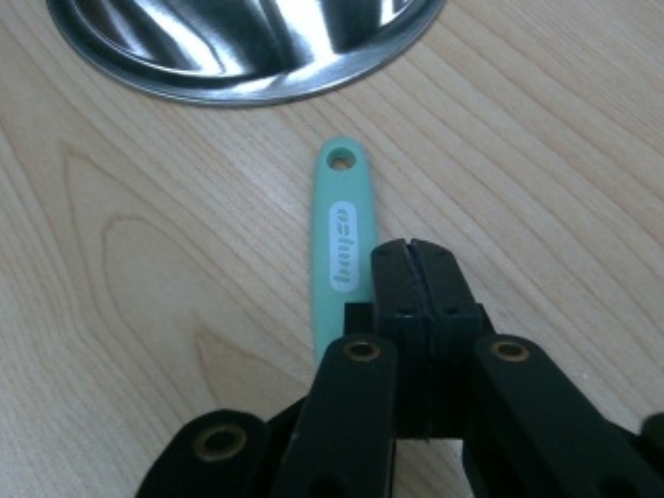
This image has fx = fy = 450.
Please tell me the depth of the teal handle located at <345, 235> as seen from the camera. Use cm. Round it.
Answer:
11 centimeters.
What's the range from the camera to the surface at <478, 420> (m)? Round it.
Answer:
0.07 meters.
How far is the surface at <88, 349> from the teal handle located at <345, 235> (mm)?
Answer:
70 millimeters.
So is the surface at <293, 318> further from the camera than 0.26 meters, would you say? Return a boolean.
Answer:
False
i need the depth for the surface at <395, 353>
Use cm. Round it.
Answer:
7 centimeters.
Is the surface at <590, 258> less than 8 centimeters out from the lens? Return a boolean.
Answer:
False
